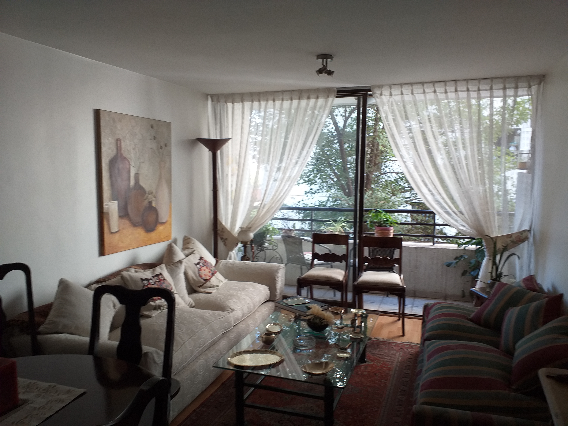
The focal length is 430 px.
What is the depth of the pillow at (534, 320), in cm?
252.2
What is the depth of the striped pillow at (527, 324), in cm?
252.2
